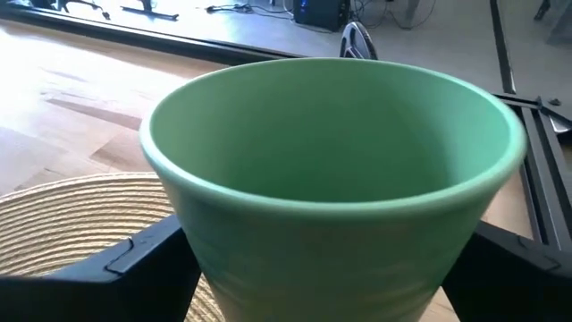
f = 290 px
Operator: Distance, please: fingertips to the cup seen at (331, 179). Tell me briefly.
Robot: I'd put it at 2.1 cm.
